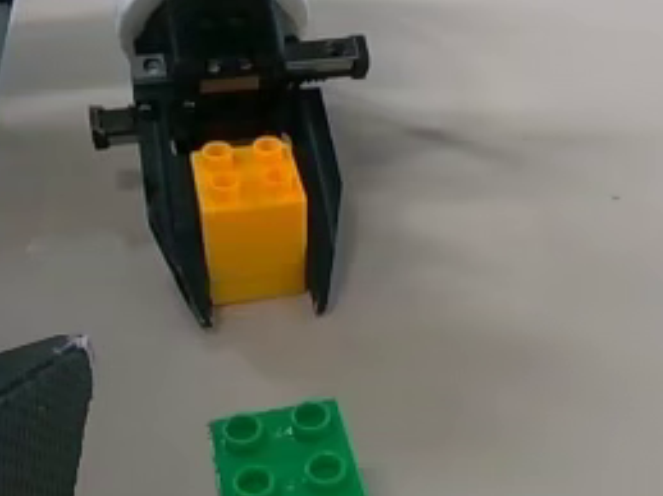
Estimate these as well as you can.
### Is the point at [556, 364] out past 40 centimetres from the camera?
No.

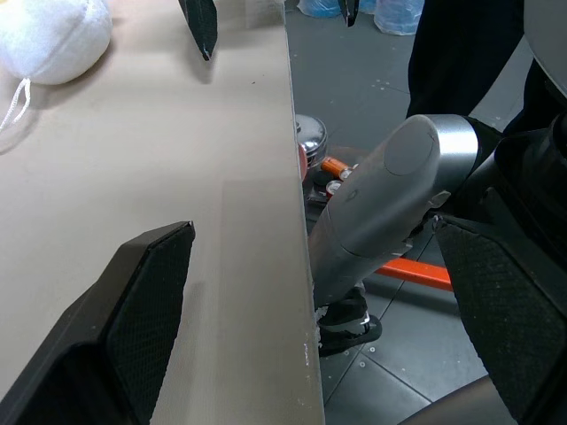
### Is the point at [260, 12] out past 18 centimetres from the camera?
Yes.

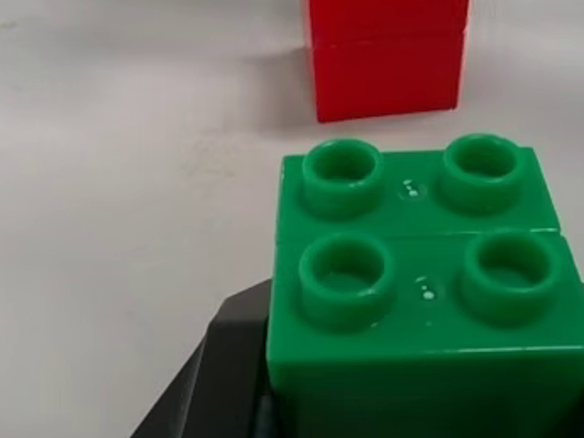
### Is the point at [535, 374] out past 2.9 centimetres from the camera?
Yes.

